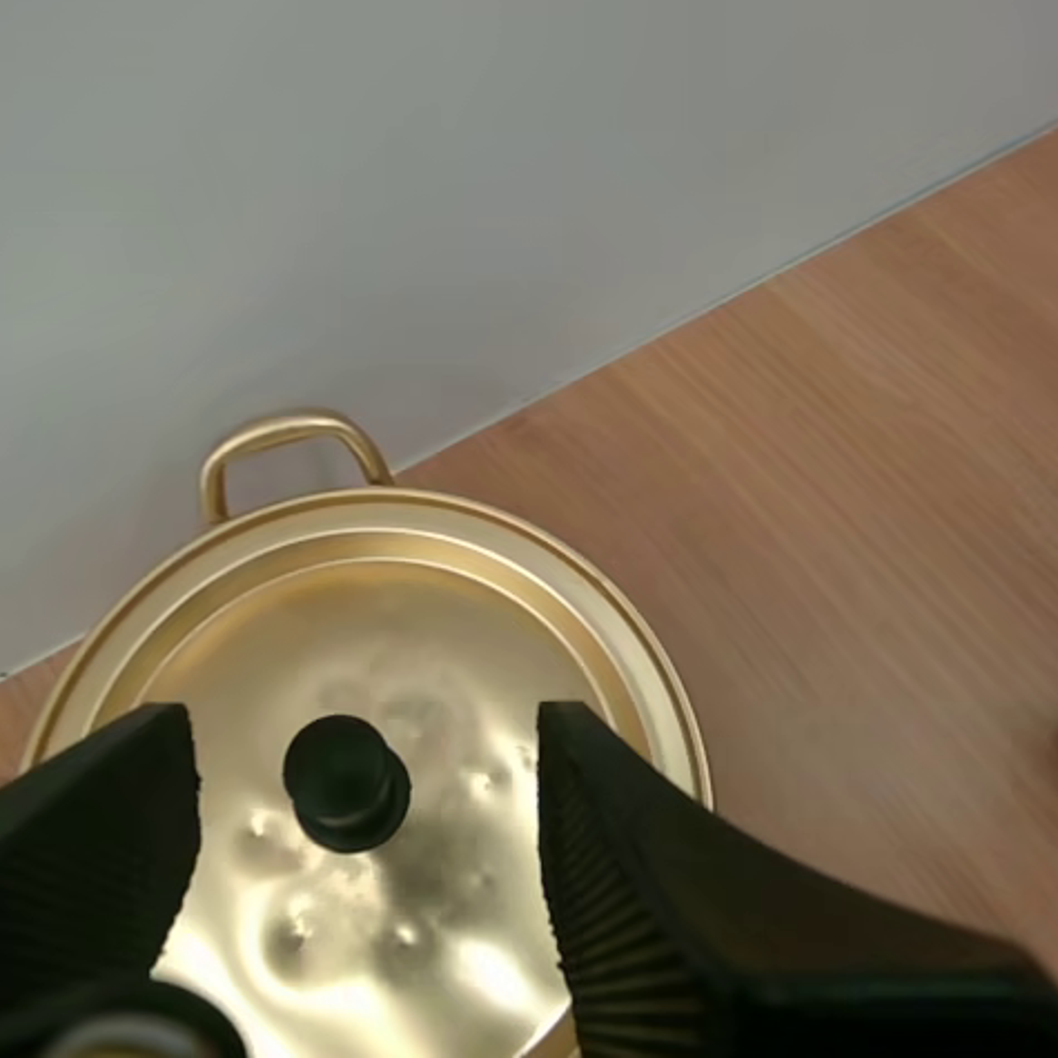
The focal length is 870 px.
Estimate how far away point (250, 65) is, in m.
0.182
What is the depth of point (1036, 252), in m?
0.376
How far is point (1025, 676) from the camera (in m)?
0.290
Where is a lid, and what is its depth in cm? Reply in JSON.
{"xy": [422, 635], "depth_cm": 23.2}
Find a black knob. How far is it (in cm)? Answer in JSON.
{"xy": [346, 782], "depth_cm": 19.2}
